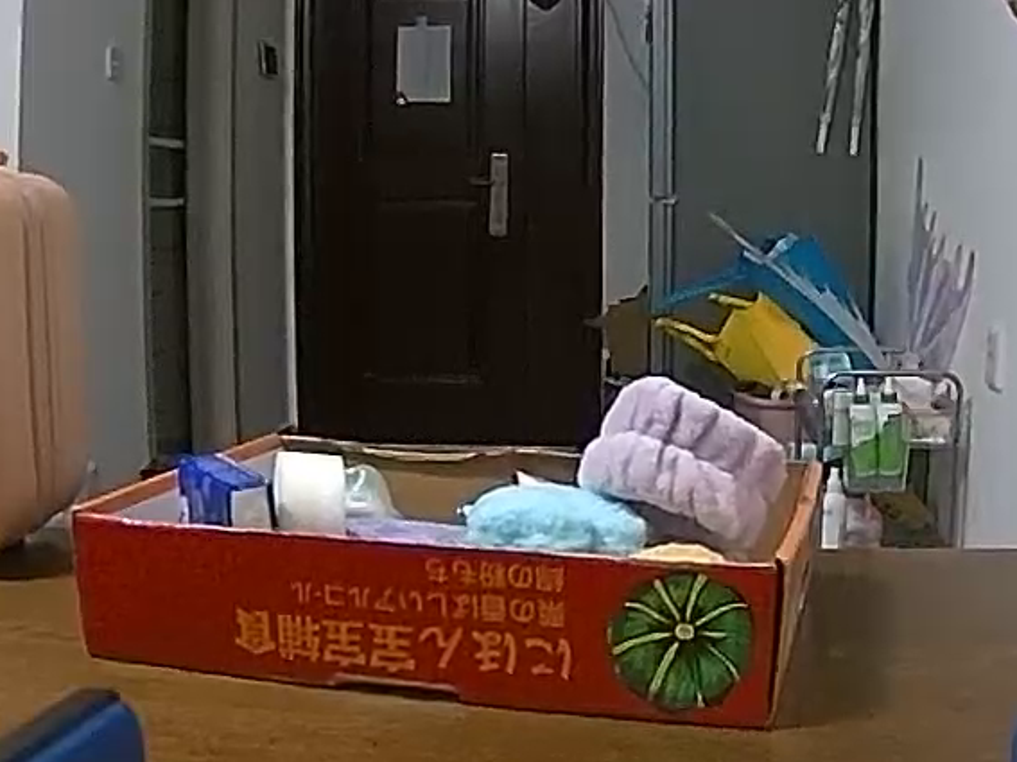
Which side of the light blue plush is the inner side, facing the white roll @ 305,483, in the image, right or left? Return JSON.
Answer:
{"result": "left"}
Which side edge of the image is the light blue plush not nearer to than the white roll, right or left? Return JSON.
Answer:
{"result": "left"}
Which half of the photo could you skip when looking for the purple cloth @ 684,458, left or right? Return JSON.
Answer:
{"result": "left"}
